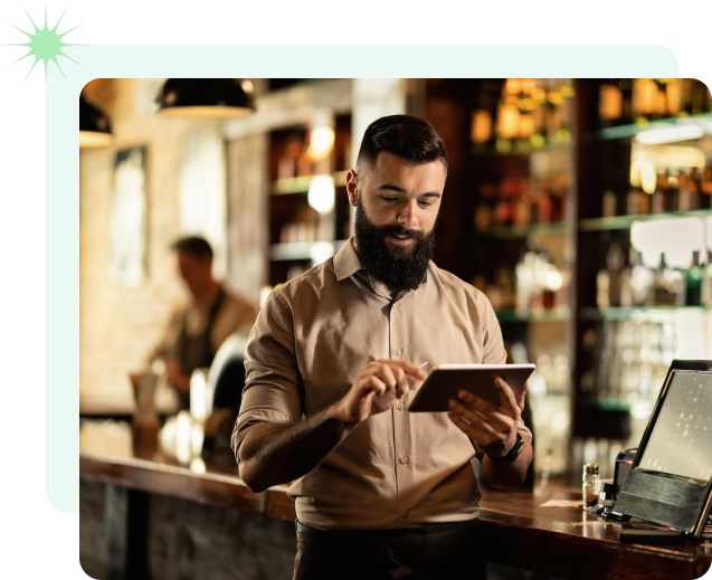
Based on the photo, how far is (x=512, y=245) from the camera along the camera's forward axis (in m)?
5.57

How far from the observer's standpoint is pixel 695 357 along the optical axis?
445 centimetres

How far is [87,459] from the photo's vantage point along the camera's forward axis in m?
3.84

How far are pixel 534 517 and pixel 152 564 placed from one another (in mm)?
1910

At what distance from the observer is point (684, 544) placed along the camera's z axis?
1.85 metres

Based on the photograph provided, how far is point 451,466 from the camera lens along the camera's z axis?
2.00m

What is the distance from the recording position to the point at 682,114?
4598mm

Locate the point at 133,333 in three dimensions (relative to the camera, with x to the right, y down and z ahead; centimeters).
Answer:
(-192, 38, 849)

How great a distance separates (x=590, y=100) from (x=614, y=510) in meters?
3.20

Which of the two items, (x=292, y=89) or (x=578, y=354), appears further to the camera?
(x=292, y=89)

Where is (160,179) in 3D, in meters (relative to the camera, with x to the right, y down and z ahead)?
(-1.65, -0.94, 8.34)

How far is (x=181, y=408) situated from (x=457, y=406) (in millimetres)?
4812

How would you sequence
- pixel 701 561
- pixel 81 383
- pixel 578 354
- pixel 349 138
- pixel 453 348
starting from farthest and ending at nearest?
pixel 81 383
pixel 349 138
pixel 578 354
pixel 453 348
pixel 701 561

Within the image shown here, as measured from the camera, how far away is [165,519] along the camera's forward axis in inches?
140

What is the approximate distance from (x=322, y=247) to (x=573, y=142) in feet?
6.99

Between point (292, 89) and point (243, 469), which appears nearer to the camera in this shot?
point (243, 469)

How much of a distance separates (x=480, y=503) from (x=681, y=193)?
8.62 ft

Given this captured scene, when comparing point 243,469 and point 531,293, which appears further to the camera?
point 531,293

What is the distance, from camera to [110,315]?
8750 mm

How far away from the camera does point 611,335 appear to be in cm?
488

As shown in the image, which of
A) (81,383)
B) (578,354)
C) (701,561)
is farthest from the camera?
(81,383)

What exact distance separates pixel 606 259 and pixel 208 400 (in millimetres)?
2081

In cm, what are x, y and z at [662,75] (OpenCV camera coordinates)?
(135, -95, 436)
